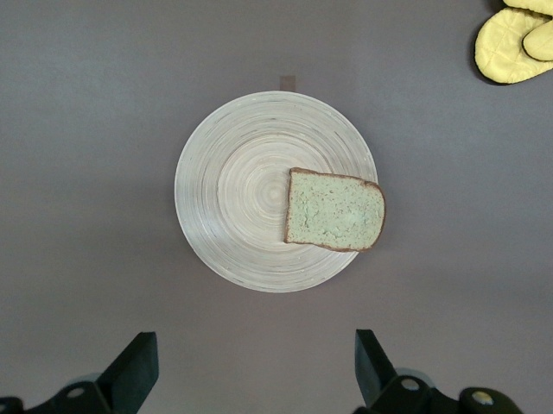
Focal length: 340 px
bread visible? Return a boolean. true
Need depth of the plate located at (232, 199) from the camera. 20.7 in
